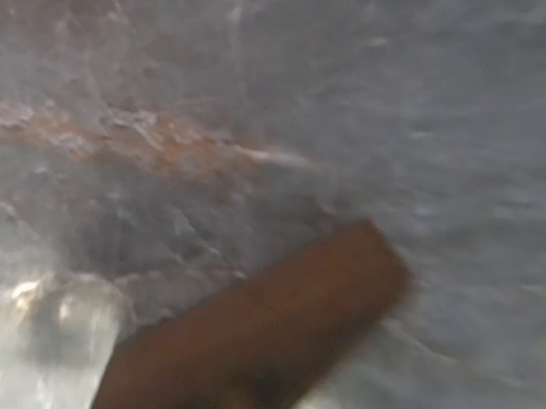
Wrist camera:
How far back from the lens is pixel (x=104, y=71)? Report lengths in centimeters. The camera is 9.4 cm from pixel (x=104, y=71).
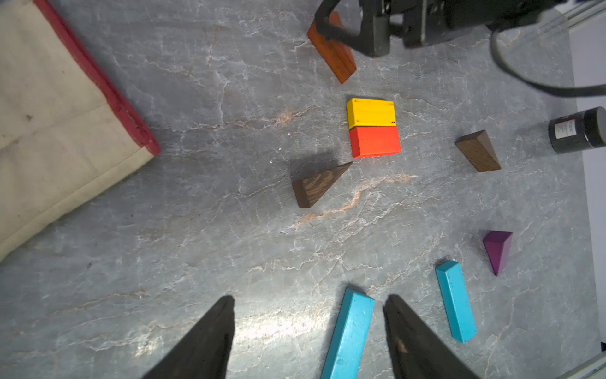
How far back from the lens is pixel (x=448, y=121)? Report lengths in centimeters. The camera is 31.3 cm from pixel (x=448, y=121).
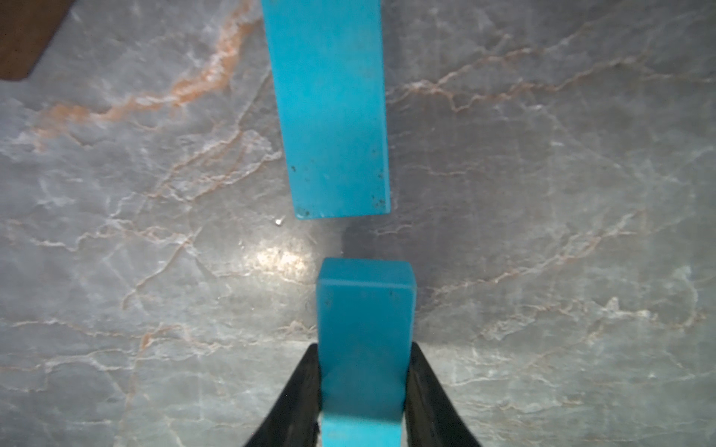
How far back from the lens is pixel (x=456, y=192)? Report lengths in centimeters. The camera is 8.9 cm from pixel (x=456, y=192).
